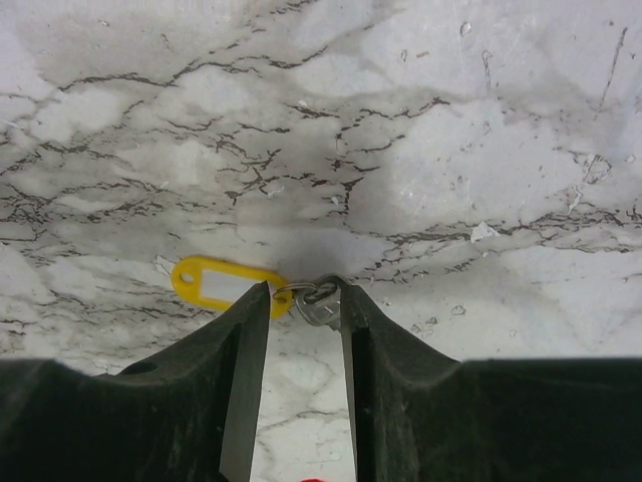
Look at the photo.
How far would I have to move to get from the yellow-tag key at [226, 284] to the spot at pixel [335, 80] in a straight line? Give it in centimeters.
Roughly 8.8 centimeters.
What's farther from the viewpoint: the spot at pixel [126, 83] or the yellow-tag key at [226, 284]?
The yellow-tag key at [226, 284].
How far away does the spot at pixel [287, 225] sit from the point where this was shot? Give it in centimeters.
Roughly 14.7 centimeters.
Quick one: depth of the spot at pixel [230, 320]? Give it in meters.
Roughly 0.104 meters.
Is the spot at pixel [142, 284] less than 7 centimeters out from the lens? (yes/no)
No.
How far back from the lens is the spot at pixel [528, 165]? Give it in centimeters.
Roughly 13.5 centimeters.
